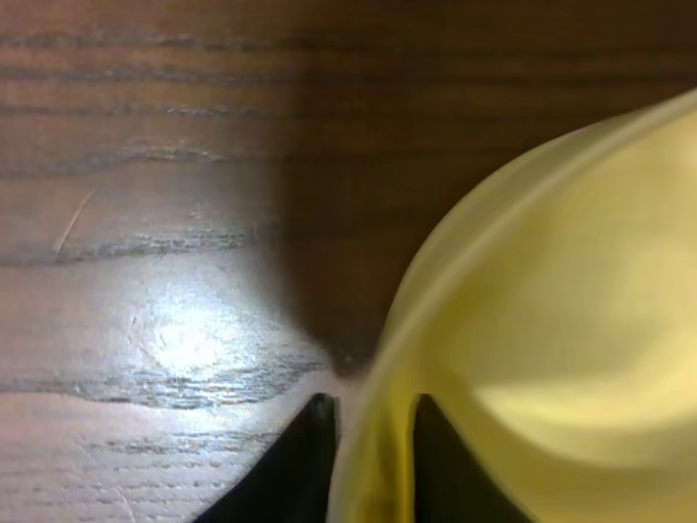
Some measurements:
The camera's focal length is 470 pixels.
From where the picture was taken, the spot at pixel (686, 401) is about 10.1 centimeters away.
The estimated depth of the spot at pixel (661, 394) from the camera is 10.0 centimeters.
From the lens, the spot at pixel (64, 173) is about 9.2 centimeters away.
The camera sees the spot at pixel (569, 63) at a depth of 8.6 centimeters.
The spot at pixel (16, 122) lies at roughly 8.8 centimeters from the camera.
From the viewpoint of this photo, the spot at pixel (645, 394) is 10.0 centimeters away.
